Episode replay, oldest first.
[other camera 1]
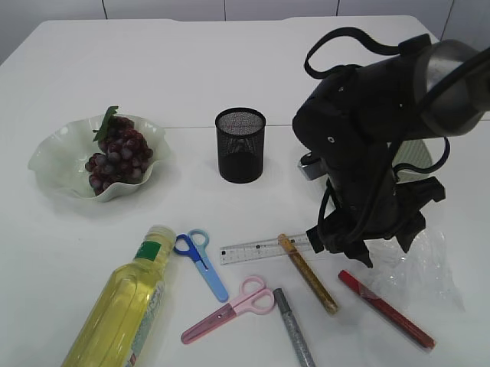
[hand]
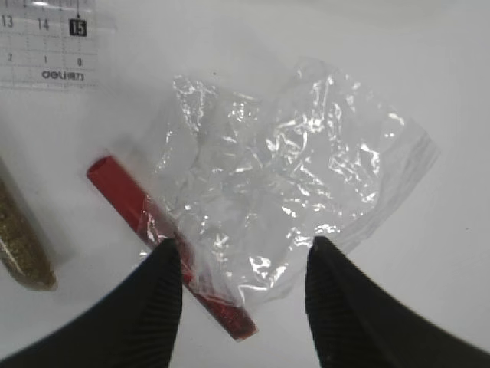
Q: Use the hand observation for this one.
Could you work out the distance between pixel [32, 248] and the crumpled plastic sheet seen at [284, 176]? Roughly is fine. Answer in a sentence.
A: The distance separating pixel [32, 248] and the crumpled plastic sheet seen at [284, 176] is roughly 12 centimeters.
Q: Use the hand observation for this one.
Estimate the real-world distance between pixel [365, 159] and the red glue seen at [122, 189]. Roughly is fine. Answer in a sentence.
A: The distance separating pixel [365, 159] and the red glue seen at [122, 189] is roughly 13 centimeters.
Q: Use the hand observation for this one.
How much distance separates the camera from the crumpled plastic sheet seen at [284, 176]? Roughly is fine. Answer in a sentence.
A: The picture puts the crumpled plastic sheet seen at [284, 176] at a depth of 19 centimeters.
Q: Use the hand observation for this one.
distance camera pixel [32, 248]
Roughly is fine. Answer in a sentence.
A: By my estimate, pixel [32, 248] is 15 centimeters from the camera.
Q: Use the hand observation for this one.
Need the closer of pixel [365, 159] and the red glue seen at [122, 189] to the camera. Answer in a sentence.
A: The nearer to the camera, of pixel [365, 159] and the red glue seen at [122, 189], is the red glue seen at [122, 189].
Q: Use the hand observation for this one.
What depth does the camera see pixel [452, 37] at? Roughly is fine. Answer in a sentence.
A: In camera coordinates, pixel [452, 37] has a depth of 21 centimeters.
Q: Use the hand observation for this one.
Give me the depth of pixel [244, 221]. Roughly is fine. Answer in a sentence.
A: From the lens, pixel [244, 221] is about 19 centimeters away.
